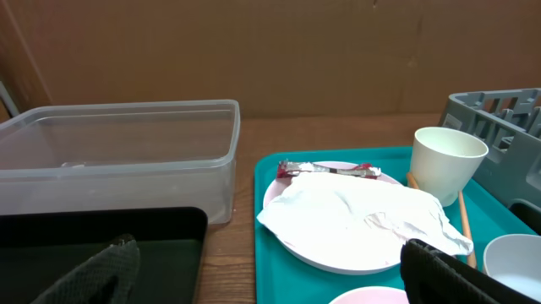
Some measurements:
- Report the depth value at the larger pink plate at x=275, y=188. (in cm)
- 35.8cm
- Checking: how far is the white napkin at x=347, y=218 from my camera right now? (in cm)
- 29.6cm
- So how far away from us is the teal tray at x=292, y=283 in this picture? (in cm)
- 26.4cm
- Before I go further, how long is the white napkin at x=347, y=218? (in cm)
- 20.2cm
